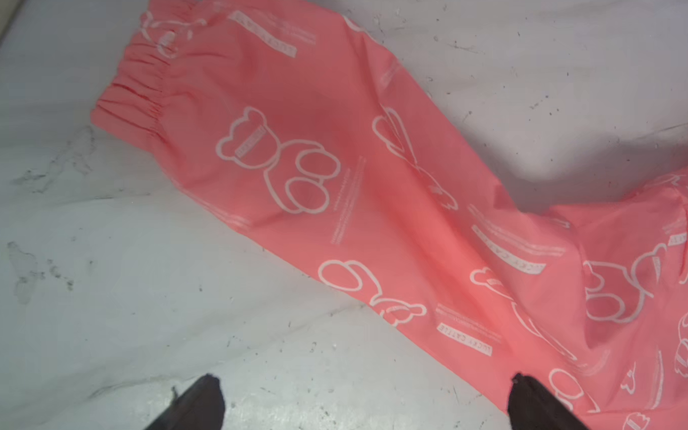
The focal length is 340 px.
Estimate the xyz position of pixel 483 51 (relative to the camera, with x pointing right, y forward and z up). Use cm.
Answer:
(10.0, 22.9, 10.9)

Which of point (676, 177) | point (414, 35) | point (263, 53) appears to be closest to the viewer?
point (263, 53)

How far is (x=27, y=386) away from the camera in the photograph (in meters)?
0.189

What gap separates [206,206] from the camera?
7.02 inches

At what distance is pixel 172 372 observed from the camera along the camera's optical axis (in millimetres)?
199

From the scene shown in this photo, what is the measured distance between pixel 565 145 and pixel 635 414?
0.657 ft

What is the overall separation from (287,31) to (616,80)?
0.846 ft

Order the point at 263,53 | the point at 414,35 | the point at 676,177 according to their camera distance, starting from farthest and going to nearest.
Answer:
the point at 676,177 → the point at 414,35 → the point at 263,53

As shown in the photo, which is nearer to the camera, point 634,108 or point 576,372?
point 576,372

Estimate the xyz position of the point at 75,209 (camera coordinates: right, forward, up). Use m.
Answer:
(-0.139, 0.191, 0.003)

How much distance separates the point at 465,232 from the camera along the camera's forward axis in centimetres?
18.9

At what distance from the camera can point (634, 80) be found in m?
0.253

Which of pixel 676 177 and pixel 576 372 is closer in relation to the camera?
pixel 576 372

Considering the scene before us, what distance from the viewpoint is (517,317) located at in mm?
194

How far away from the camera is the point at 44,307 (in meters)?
0.190

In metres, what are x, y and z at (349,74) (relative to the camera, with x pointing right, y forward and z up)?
(0.003, 0.190, 0.075)

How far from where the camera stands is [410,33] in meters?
0.220

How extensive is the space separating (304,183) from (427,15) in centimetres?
14.0

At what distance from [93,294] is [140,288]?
0.86 inches

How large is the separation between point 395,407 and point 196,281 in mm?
143

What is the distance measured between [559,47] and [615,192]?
116 mm

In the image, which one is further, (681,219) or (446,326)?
(681,219)

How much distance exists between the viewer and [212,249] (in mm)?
202
